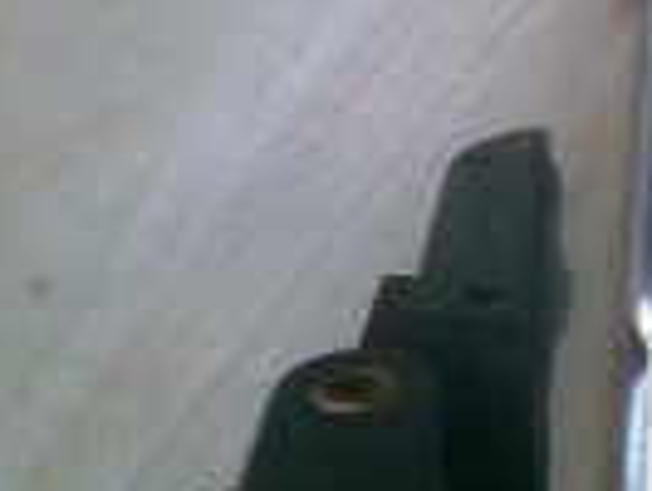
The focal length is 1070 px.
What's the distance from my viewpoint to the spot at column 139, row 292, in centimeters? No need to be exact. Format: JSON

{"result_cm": 14}

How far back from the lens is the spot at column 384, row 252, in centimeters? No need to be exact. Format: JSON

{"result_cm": 14}

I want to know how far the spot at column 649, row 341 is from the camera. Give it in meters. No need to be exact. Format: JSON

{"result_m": 0.11}

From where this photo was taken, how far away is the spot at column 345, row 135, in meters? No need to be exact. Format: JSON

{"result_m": 0.14}

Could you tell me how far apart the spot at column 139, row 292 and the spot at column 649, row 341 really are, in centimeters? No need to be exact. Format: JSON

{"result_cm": 6}

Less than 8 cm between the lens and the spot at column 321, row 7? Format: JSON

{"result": false}

